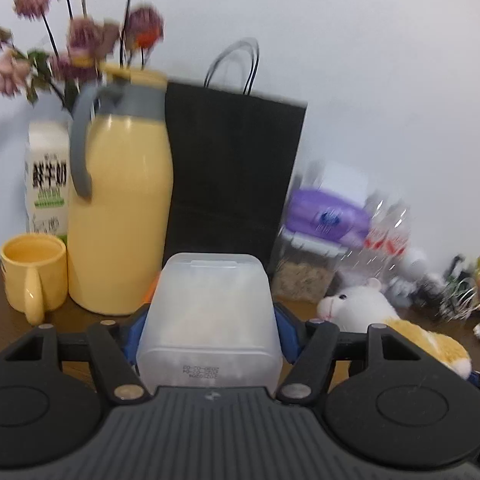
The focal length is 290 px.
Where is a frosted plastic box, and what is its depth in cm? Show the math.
Pixel: (210, 320)
Endpoints: (145, 322), (276, 322)
Span in pixels = 276 - 145 = 131 px
Physical span ≈ 5.4 cm
Distance from the camera = focal length * physical span / span in pixels = 290 * 5.4 / 131 = 12.0 cm
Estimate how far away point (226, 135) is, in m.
0.426
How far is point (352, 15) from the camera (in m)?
0.412
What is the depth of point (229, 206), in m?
0.459
